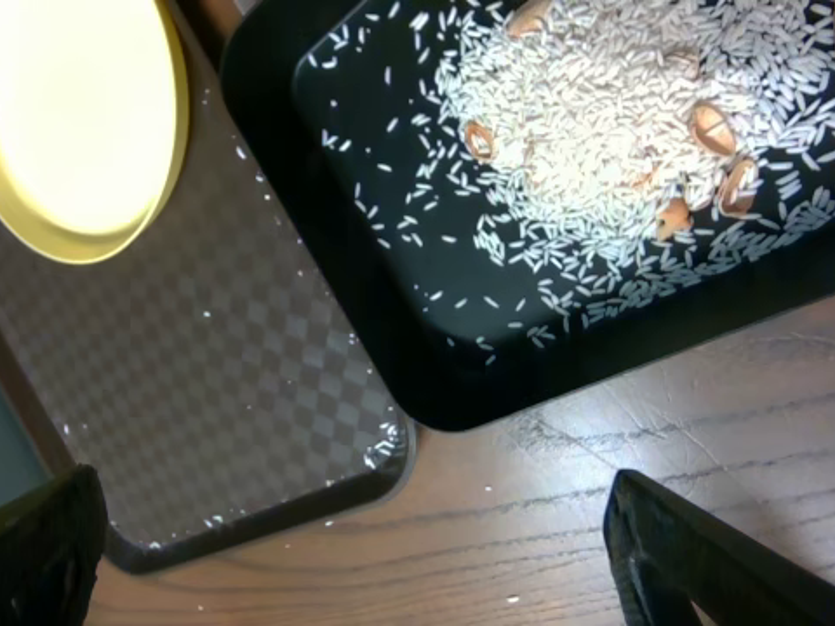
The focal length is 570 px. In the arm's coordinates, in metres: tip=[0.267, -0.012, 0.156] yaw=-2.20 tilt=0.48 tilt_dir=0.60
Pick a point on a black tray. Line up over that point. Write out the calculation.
Black tray: pixel (454, 392)
Going straight down, the gripper lands at: (523, 299)
Offset right in the picture ≈ -0.025 m
Offset up in the picture ≈ -0.044 m
Picture right, in the arm's axes = (cos(yaw), sin(yaw)) = (cos(-2.20), sin(-2.20)) = (-0.589, -0.808)
Picture up, in the arm's axes = (-sin(yaw), cos(yaw)) = (0.808, -0.589)
Move = offset right × picture right + offset up × picture up = -0.025 × (-0.589, -0.808) + (-0.044) × (0.808, -0.589) = (-0.021, 0.046) m
Target = tip + move = (0.267, -0.012) + (-0.021, 0.046) = (0.246, 0.034) m
Length of the move = √((-0.021)² + 0.046²) = 0.051 m
Lined up to begin with (within 0.02 m)? 0.051 ≥ 0.02, so no
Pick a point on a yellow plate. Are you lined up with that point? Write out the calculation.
Yellow plate: pixel (65, 66)
Going straight down, the gripper lands at: (523, 299)
Offset right in the picture ≈ -0.260 m
Offset up in the picture ≈ 0.106 m
Picture right, in the arm's axes = (cos(yaw), sin(yaw)) = (cos(-2.20), sin(-2.20)) = (-0.589, -0.808)
Picture up, in the arm's axes = (-sin(yaw), cos(yaw)) = (0.808, -0.589)
Move = offset right × picture right + offset up × picture up = -0.260 × (-0.589, -0.808) + 0.106 × (0.808, -0.589) = (0.239, 0.148) m
Target = tip + move = (0.267, -0.012) + (0.239, 0.148) = (0.506, 0.136) m
Length of the move = √(0.239² + 0.148²) = 0.281 m
Lined up (within 0.02 m)? 0.281 ≥ 0.02, so no
